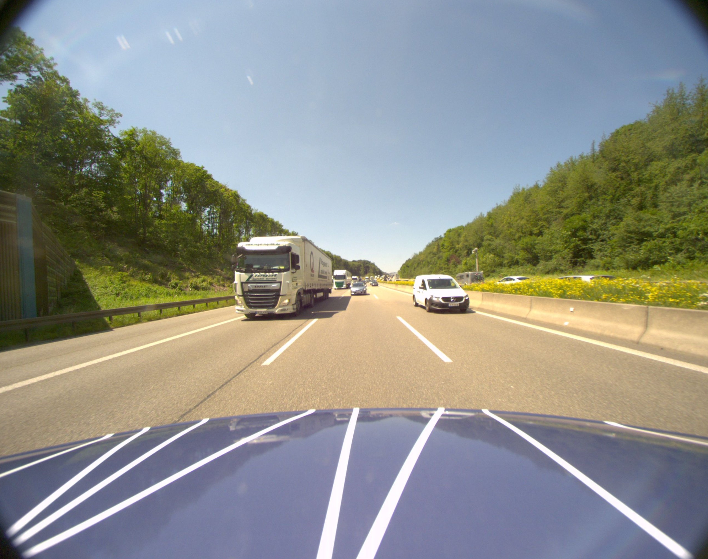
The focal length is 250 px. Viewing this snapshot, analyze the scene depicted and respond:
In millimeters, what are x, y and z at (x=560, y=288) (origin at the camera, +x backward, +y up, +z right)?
(-8518, -306, 7056)

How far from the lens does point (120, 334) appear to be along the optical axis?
9262mm

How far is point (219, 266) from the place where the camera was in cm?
5410

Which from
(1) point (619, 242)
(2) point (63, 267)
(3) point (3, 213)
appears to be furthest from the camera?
(1) point (619, 242)

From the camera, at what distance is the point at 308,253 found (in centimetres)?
1433

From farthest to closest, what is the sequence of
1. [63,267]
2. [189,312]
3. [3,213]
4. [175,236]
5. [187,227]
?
[187,227] > [175,236] > [63,267] > [189,312] > [3,213]

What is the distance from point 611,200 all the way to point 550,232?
947 centimetres

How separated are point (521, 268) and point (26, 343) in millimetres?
65852

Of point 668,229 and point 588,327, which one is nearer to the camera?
point 588,327

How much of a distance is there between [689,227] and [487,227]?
57152mm

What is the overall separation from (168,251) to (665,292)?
55.7m

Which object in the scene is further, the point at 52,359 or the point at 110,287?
the point at 110,287

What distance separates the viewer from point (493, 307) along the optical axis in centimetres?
1110

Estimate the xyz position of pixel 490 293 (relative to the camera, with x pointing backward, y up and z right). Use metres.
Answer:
(-12.00, -0.68, 6.58)

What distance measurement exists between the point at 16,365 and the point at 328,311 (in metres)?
10.3

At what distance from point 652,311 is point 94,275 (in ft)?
113

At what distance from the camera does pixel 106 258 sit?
97.0 feet

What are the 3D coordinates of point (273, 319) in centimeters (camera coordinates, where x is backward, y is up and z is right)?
(-1160, -188, -374)

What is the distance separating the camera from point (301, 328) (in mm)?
9360

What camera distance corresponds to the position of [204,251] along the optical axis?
163ft

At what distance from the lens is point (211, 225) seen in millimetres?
73632

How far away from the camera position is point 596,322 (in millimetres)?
6255

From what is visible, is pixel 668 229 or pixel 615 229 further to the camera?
pixel 615 229
